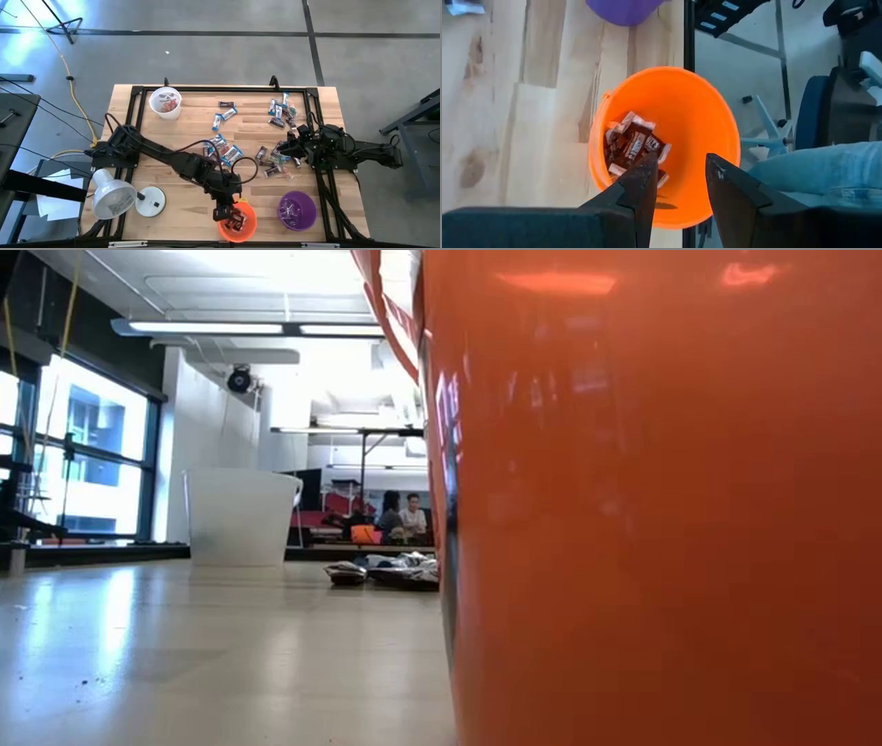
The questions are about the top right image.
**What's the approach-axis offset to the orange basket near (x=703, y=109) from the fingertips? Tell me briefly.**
14.0 cm ahead.

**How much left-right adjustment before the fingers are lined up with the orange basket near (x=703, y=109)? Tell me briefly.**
Around 3.3 cm to the right.

